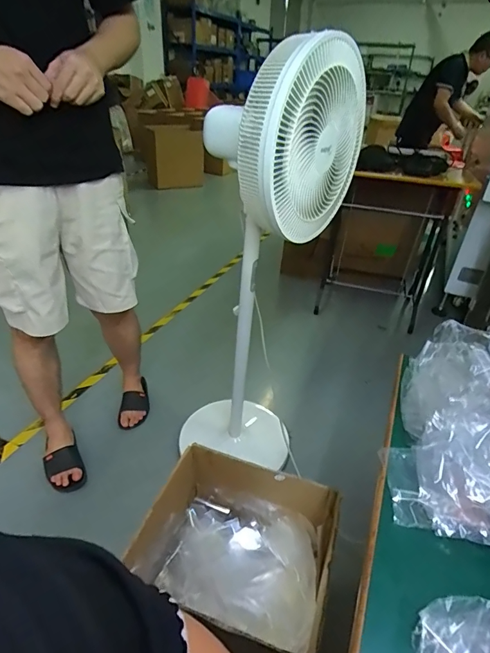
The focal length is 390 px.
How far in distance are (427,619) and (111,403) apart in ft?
4.144

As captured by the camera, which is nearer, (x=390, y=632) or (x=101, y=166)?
(x=390, y=632)

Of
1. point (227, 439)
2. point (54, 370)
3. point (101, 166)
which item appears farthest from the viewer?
point (227, 439)

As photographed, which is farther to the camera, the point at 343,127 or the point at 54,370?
the point at 54,370

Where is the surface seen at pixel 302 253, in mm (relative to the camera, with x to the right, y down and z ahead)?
(327, -414, 2206)

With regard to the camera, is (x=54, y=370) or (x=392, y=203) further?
(x=392, y=203)

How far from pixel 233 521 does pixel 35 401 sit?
0.660 meters

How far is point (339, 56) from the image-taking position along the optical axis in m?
0.638

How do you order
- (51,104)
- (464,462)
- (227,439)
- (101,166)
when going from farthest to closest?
(227,439) → (101,166) → (51,104) → (464,462)

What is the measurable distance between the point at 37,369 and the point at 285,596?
2.757ft

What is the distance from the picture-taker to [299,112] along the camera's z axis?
0.603 m

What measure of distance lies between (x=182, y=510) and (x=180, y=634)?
2.458 feet

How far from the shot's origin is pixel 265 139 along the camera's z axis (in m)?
0.589

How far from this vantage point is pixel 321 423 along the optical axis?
53.08 inches

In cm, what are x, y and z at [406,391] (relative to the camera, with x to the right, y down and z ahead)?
(18.0, 7.2, 43.5)

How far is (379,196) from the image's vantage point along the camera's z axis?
78.39 inches

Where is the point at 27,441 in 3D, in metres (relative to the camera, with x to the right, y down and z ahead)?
(-0.689, 0.365, 1.230)

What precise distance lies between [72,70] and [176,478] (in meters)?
0.802

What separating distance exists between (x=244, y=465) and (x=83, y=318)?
2.812 ft

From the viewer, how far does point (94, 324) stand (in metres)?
1.448

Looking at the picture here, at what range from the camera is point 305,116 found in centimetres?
61.8

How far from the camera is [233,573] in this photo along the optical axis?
85.6cm

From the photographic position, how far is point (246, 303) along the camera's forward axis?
1013 mm
